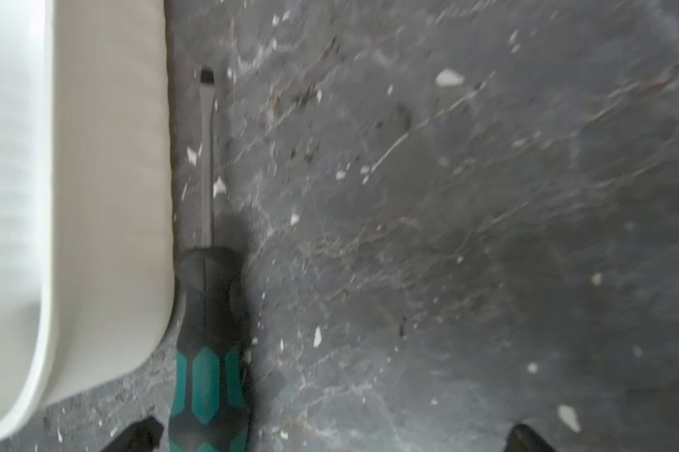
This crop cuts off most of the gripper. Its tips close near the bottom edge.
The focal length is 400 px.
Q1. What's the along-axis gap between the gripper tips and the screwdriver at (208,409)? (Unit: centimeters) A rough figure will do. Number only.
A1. 4

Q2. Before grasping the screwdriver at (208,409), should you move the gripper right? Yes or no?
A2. no

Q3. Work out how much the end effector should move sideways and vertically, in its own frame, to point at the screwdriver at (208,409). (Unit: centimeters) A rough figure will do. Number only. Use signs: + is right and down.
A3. (-5, 4)

